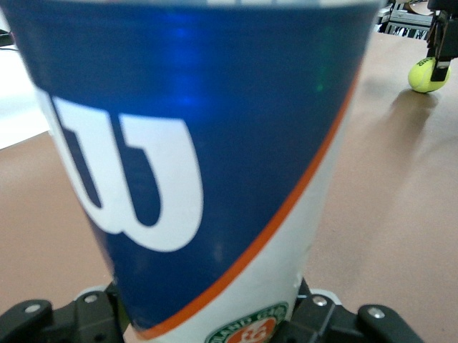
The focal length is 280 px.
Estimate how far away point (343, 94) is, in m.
0.062
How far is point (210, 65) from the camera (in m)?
0.048
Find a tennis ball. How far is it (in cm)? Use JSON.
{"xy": [420, 73], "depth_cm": 52.3}
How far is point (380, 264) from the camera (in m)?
0.237
